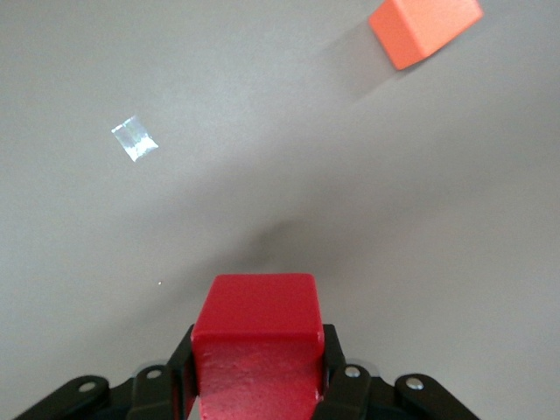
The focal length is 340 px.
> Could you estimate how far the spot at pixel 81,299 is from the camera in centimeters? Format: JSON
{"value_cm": 29.6}
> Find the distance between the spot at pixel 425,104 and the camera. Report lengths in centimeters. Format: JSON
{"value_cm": 29.4}
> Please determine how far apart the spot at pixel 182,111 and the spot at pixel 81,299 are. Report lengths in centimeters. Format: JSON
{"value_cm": 18.6}
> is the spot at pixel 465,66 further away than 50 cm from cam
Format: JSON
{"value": false}
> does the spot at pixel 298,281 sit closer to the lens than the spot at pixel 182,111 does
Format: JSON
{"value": true}
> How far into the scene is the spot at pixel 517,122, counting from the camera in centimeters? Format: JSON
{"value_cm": 30.6}
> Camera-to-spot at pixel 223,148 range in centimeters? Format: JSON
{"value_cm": 28.3}
